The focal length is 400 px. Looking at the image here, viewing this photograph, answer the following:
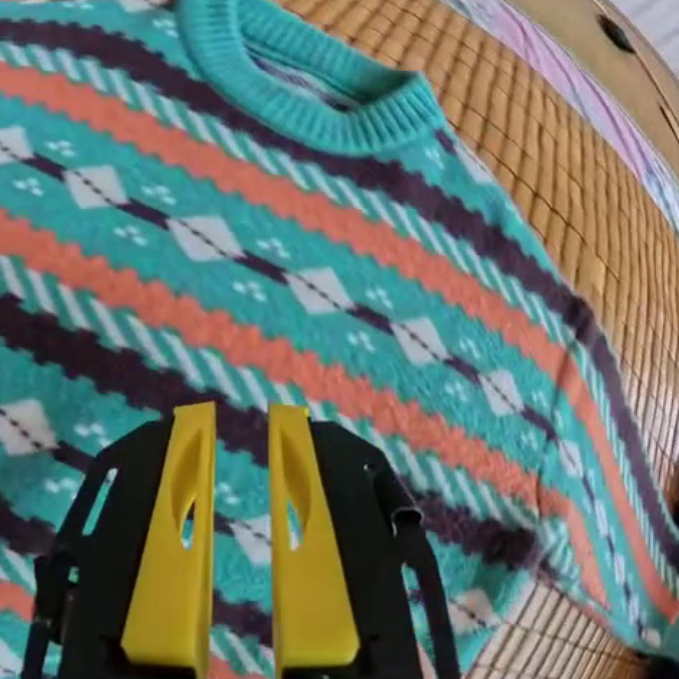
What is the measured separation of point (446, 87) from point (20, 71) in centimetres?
35.7

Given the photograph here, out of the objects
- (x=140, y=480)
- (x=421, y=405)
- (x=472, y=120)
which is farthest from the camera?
(x=472, y=120)

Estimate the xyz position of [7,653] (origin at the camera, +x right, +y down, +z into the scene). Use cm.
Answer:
(-16.8, 16.3, 11.9)

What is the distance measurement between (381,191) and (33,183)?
222 millimetres

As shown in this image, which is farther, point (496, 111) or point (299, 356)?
point (496, 111)

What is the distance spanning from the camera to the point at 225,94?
244 mm

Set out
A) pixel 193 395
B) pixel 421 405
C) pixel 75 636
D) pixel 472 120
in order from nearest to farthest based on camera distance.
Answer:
pixel 75 636
pixel 193 395
pixel 421 405
pixel 472 120

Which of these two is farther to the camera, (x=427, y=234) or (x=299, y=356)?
(x=427, y=234)

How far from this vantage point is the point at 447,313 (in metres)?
0.274

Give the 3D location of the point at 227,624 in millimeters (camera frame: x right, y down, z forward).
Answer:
(-55, 155, 178)

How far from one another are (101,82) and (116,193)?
0.094 metres

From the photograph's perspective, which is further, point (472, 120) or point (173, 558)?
point (472, 120)

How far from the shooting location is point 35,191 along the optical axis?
18.5cm

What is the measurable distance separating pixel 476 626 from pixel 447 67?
484 millimetres

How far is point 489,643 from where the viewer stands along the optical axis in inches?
10.02

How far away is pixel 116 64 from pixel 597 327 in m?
0.414

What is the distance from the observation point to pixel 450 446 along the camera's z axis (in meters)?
0.248

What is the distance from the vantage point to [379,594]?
6.3cm

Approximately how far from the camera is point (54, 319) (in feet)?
0.577

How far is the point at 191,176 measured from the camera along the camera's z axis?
22.6cm

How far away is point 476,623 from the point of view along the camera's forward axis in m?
0.219

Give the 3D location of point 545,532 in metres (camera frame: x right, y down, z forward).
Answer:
(0.143, 0.119, 0.236)

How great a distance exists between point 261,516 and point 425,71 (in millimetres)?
409
